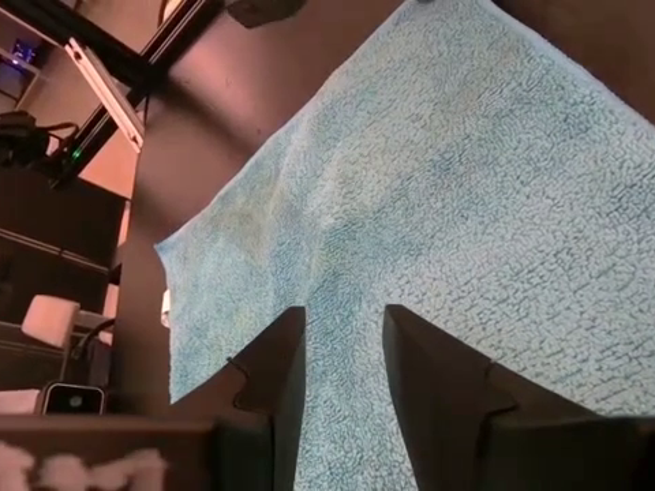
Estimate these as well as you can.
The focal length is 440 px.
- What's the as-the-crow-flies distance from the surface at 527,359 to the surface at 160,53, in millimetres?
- Roughly 549 millimetres in a straight line.
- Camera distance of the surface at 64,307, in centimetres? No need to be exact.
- I'd estimate 94 centimetres.
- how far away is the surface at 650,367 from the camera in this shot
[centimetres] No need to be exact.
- Depth: 14 centimetres.
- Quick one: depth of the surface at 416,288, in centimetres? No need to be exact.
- Maybe 20 centimetres.
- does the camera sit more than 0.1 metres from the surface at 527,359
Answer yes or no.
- yes
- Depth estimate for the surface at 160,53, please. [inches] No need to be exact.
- Roughly 21 inches.
